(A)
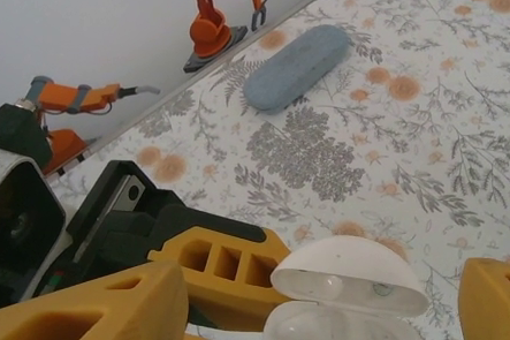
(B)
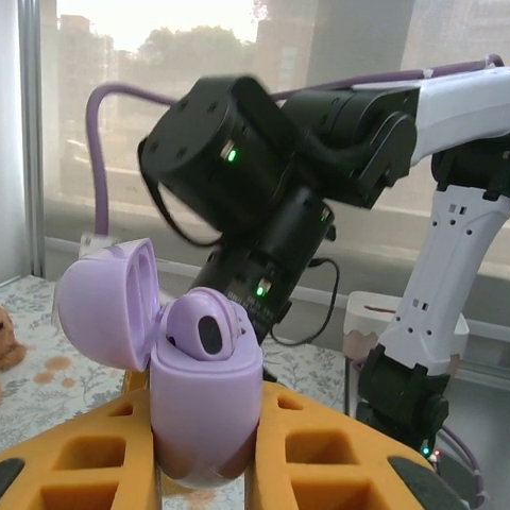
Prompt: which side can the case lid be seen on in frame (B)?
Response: left

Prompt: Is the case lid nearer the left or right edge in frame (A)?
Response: right

